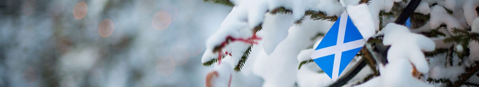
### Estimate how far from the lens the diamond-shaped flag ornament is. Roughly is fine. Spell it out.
fifteen inches

